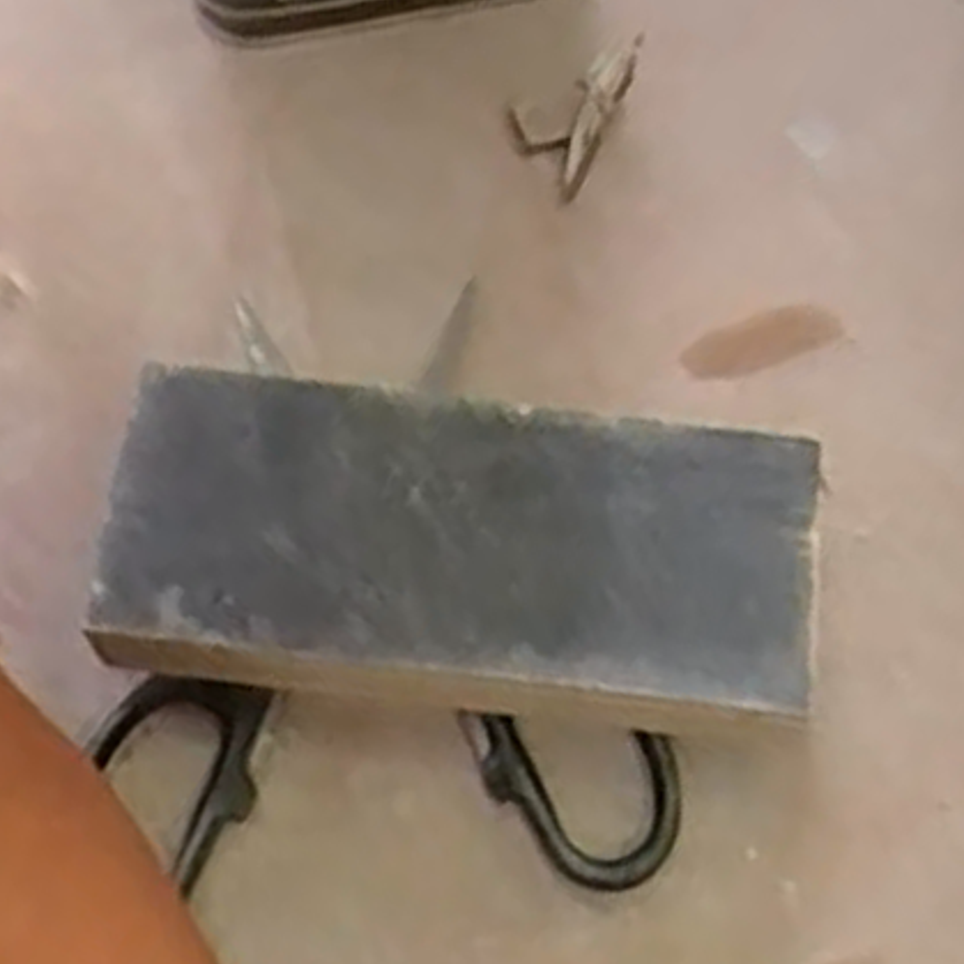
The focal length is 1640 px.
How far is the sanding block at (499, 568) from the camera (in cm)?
29.6
